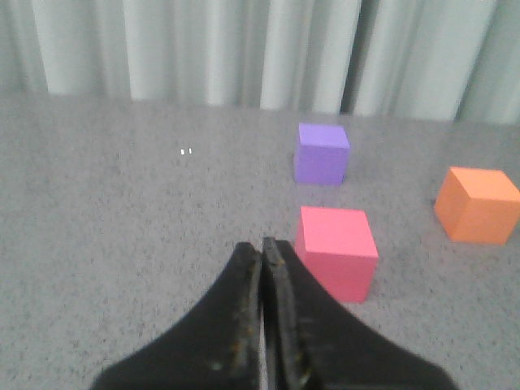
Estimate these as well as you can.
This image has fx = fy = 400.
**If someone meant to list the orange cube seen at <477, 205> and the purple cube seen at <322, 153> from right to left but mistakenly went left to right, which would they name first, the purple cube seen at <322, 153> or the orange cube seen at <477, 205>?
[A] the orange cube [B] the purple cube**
[B] the purple cube

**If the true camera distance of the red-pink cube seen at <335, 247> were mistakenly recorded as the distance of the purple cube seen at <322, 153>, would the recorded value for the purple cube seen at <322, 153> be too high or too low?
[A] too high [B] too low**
[B] too low

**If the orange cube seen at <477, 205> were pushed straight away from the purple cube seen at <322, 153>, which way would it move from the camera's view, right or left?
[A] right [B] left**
[A] right

